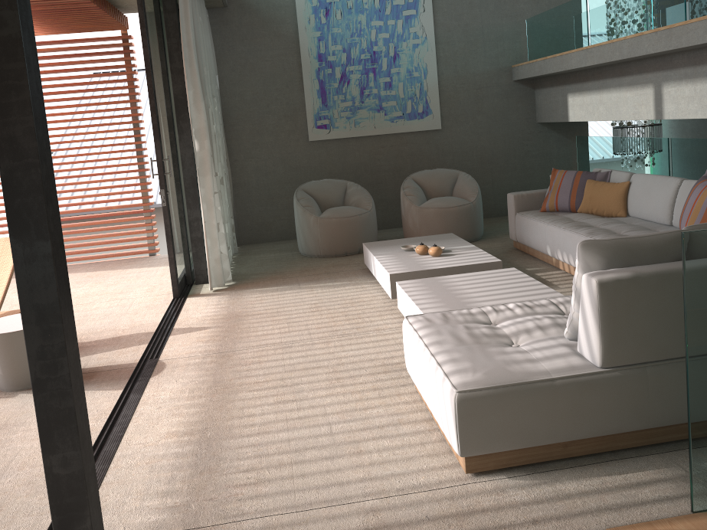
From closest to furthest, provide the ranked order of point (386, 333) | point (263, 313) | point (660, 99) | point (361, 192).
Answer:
point (386, 333) < point (263, 313) < point (660, 99) < point (361, 192)

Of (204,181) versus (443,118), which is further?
(443,118)

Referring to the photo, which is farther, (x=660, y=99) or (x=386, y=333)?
(x=660, y=99)

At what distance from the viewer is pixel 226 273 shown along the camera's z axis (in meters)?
6.47

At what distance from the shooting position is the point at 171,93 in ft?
21.4

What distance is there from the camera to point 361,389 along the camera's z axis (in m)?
3.73

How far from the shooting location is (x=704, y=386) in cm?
232

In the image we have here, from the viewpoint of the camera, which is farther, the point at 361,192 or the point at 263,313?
the point at 361,192

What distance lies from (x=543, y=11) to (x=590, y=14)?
6.04 feet

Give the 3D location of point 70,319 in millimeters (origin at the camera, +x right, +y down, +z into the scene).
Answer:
(-929, 178, 2263)

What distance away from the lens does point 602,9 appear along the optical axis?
6571 mm

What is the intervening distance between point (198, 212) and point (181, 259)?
0.53 meters

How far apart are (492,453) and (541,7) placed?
7.30 metres

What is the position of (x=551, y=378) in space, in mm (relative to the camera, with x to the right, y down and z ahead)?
(776, 442, 2696)

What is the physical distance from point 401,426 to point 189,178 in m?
3.94

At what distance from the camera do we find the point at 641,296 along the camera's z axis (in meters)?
2.67

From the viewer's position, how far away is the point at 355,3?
817cm

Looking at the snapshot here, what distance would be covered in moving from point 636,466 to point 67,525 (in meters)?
2.08

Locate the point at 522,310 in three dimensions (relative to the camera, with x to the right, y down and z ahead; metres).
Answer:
(0.86, 0.23, 3.46)

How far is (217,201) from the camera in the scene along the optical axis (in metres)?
6.34

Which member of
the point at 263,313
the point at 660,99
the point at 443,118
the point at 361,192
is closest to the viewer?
the point at 263,313

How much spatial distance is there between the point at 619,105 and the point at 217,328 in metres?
4.53

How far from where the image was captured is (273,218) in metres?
8.61
